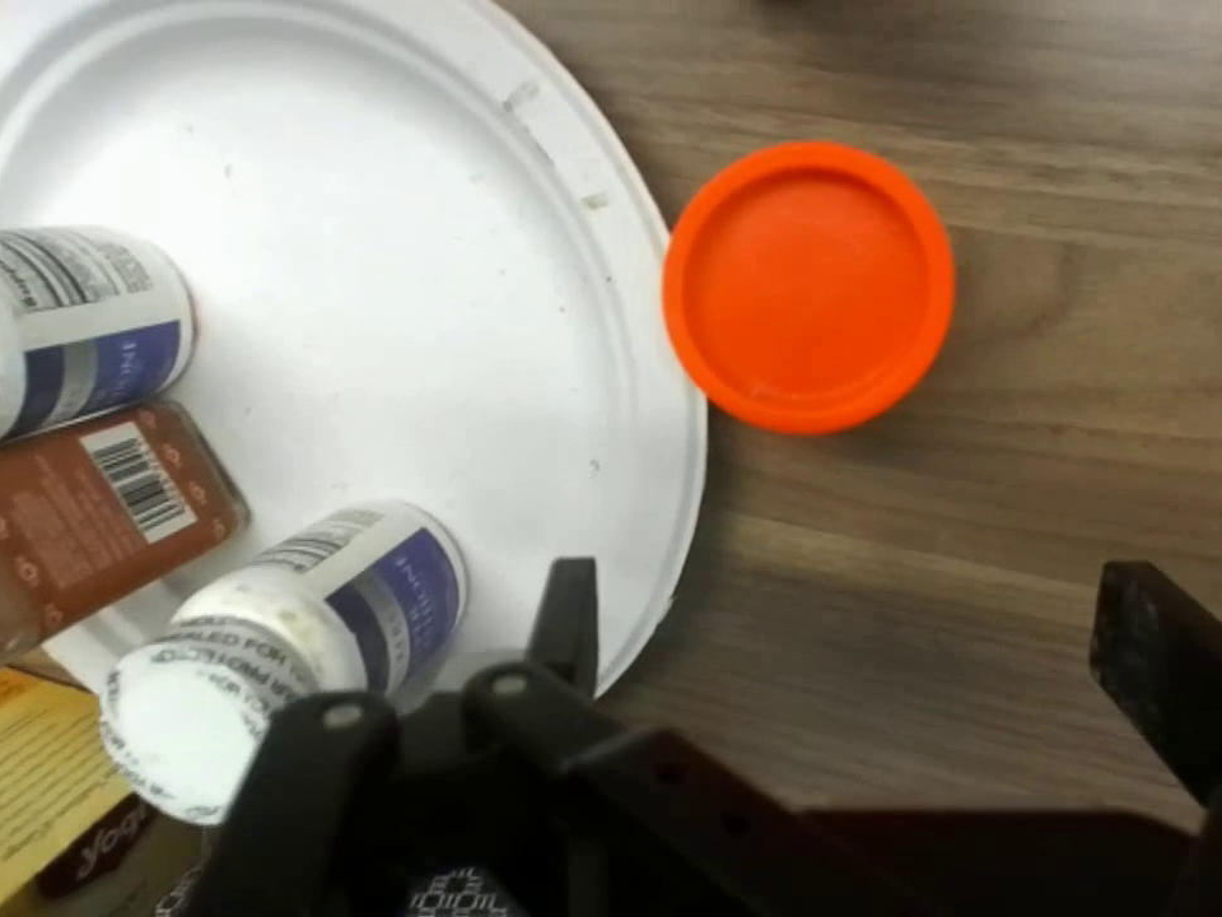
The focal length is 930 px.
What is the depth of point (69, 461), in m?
0.217
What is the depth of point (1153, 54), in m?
0.191
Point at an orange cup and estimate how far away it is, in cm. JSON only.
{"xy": [808, 287], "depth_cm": 16.9}
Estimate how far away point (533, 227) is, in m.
0.221
